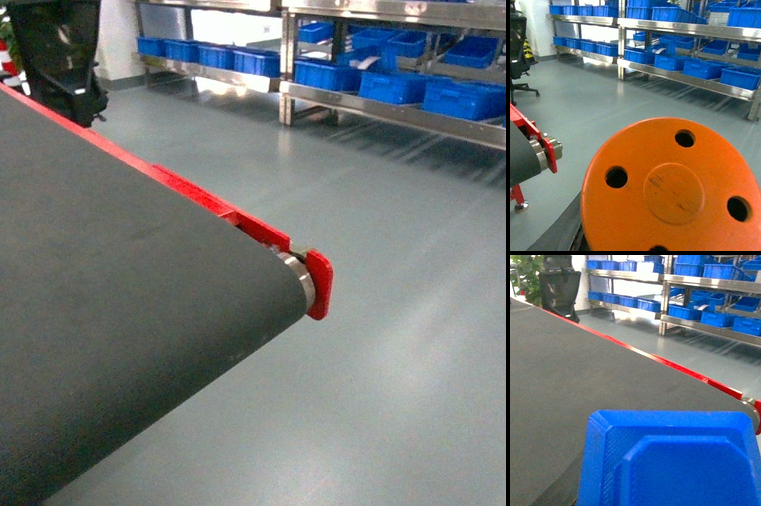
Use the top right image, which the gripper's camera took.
What distance separates the orange cap at (675, 189) from the camera?
=> Relative to the camera, the orange cap at (675, 189) sits at a depth of 0.08m.
How far is the point at (733, 81) from where the picture was taken?
=> The distance from the camera to the point at (733, 81) is 2.29m.
How far does the point at (712, 212) lie from the point of view of this shot?
=> In this image, the depth of the point at (712, 212) is roughly 0.07m.
